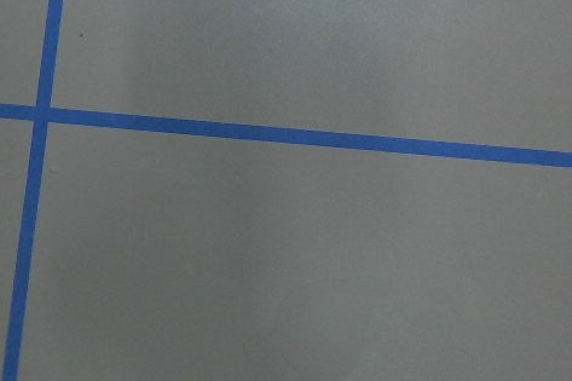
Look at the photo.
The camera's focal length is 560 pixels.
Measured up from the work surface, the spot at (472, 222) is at 0.0in.
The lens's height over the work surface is 14.7in.
